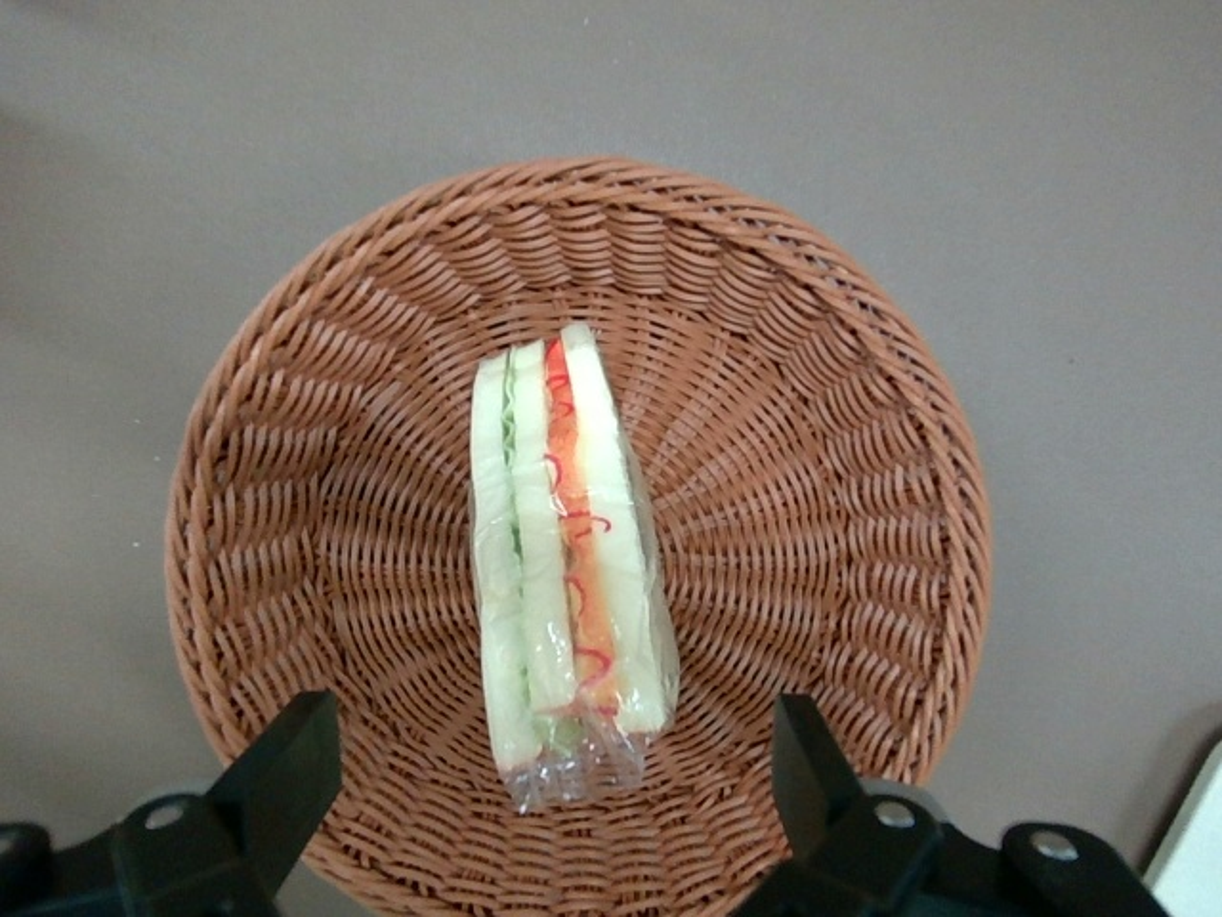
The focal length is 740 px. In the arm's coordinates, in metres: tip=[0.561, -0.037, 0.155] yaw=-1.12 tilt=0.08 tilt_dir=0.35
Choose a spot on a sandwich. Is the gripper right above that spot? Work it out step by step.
Sandwich: at (566, 574)
Going straight down, the gripper lands at: (569, 651)
Gap right in the picture ≈ -0.001 m
Gap up in the picture ≈ 0.018 m
Picture right, in the arm's axes = (cos(yaw), sin(yaw)) = (cos(-1.12), sin(-1.12)) = (0.436, -0.900)
Picture up, in the arm's axes = (-sin(yaw), cos(yaw)) = (0.900, 0.436)
Move = gap right · picture right + gap up · picture up = -0.001 · (0.436, -0.900) + 0.018 · (0.900, 0.436) = (0.016, 0.009) m
New position = tip + move = (0.561, -0.037) + (0.016, 0.009) = (0.577, -0.028) m
Distance to move = √(0.016² + 0.009²) = 0.018 m
Lined up (within 0.02 m)? 0.018 < 0.02, so yes
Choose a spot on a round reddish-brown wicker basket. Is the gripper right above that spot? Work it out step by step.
Round reddish-brown wicker basket: at (287, 423)
Going straight down, the gripper lands at: (569, 651)
Gap right in the picture ≈ -0.109 m
Gap up in the picture ≈ 0.060 m
Picture right, in the arm's axes = (cos(yaw), sin(yaw)) = (cos(-1.12), sin(-1.12)) = (0.436, -0.900)
Picture up, in the arm's axes = (-sin(yaw), cos(yaw)) = (0.900, 0.436)
Move = gap right · picture right + gap up · picture up = -0.109 · (0.436, -0.900) + 0.060 · (0.900, 0.436) = (0.006, 0.124) m
New position = tip + move = (0.561, -0.037) + (0.006, 0.124) = (0.567, 0.087) m
Distance to move = √(0.006² + 0.124²) = 0.124 m
Lined up (within 0.02 m)? 0.124 ≥ 0.02, so no
